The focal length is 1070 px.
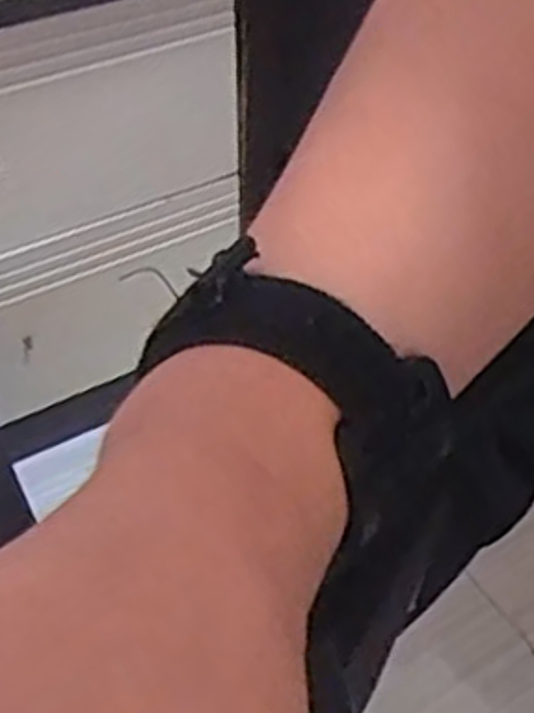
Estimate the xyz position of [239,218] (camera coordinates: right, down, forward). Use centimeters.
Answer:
(-2.1, -10.7, 82.1)

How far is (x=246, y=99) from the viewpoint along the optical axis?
2.494 ft

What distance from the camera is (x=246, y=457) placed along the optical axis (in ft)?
0.668

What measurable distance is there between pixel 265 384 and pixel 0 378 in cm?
61.8

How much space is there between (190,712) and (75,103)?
0.566 metres

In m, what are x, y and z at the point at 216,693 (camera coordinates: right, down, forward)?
(-0.007, 0.052, 0.172)

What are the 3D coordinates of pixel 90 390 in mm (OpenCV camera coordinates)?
(-138, 24, 861)

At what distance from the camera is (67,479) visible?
0.894m

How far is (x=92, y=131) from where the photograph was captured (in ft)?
2.296

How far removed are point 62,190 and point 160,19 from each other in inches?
5.26

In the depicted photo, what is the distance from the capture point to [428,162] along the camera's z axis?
0.817 feet

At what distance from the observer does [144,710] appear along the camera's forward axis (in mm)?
163

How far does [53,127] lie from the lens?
68.1 cm

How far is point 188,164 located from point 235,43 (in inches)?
3.78

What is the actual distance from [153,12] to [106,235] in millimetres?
170

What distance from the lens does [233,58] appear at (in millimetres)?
727

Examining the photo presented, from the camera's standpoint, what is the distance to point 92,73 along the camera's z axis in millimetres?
672
